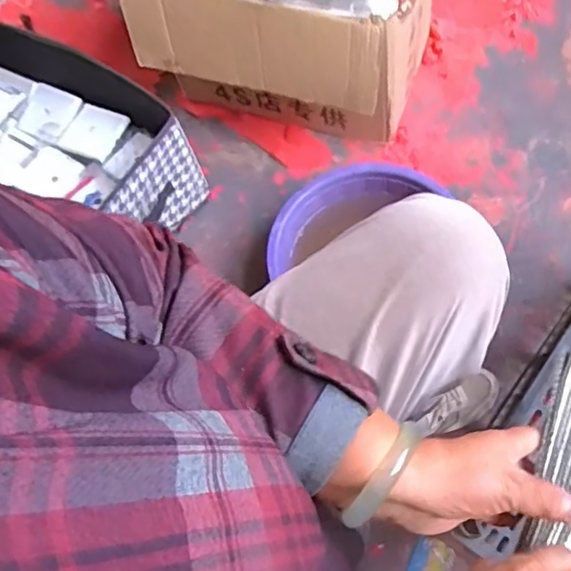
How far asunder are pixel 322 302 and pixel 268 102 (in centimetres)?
69.9

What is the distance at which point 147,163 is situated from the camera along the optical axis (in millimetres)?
898

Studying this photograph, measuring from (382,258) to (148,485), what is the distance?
0.847 ft

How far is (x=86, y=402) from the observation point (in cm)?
24.5

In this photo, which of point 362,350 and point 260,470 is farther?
point 362,350

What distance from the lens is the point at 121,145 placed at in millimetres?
1022

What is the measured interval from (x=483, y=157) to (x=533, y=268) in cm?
22.5

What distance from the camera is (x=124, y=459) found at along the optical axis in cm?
21.9

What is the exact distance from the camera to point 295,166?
1077 millimetres

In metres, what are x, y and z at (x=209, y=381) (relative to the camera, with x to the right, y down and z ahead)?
(-0.038, 0.053, 0.309)

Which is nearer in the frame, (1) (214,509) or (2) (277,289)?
(1) (214,509)

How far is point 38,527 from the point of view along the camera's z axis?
0.190 m

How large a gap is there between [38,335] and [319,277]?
26.5 cm

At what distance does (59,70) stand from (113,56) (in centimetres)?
20.6

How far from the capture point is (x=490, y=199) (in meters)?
0.955

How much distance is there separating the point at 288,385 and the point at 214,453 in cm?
8.8

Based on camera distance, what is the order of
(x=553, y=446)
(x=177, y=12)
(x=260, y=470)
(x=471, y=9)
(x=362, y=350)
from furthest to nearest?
1. (x=471, y=9)
2. (x=177, y=12)
3. (x=362, y=350)
4. (x=553, y=446)
5. (x=260, y=470)

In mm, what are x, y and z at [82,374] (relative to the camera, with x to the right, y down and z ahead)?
(-76, 37, 235)

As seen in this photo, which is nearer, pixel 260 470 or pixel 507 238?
pixel 260 470

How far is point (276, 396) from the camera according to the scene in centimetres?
33.4

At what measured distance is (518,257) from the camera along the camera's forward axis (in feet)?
2.976

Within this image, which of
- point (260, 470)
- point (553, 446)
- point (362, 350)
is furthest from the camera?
point (362, 350)

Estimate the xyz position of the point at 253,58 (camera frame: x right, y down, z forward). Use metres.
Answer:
(-0.035, -0.317, 0.910)
